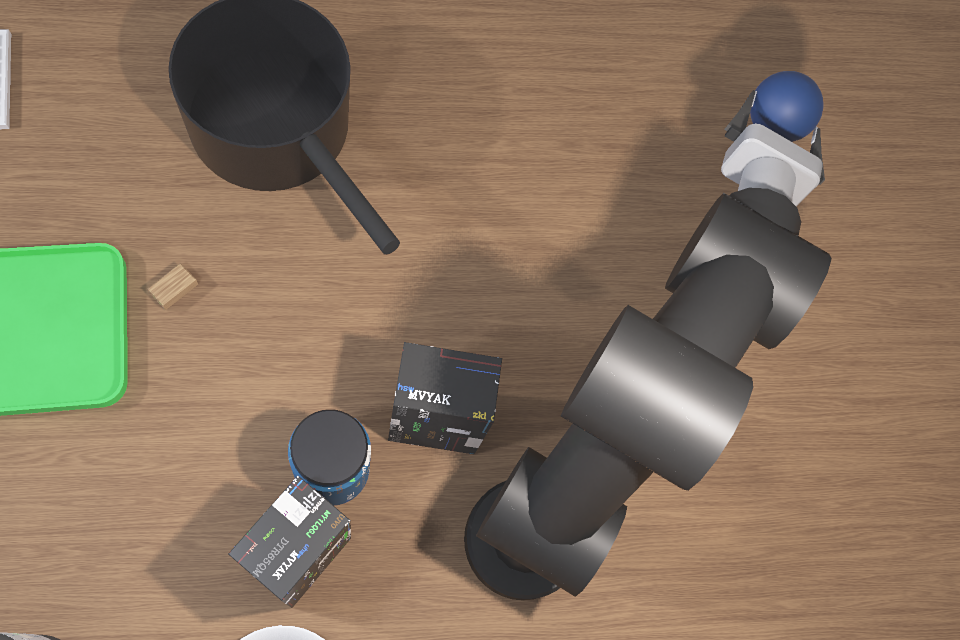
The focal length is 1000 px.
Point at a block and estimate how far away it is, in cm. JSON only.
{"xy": [173, 286], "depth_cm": 113.0}
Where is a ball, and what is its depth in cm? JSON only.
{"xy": [788, 104], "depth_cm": 99.8}
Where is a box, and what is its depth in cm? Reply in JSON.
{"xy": [444, 398], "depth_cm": 97.0}
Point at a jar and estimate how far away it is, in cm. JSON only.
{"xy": [331, 454], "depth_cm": 98.2}
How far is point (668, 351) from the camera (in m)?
0.71
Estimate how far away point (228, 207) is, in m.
1.19
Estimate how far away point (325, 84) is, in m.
1.25
